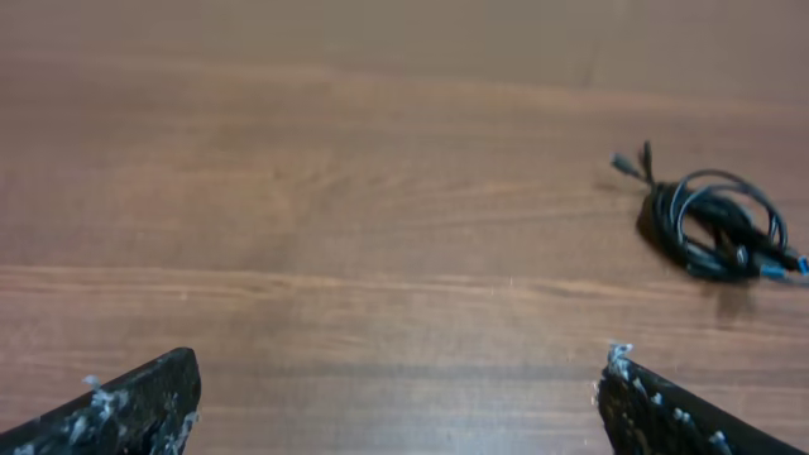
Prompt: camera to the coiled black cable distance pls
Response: Approximately 0.30 meters.

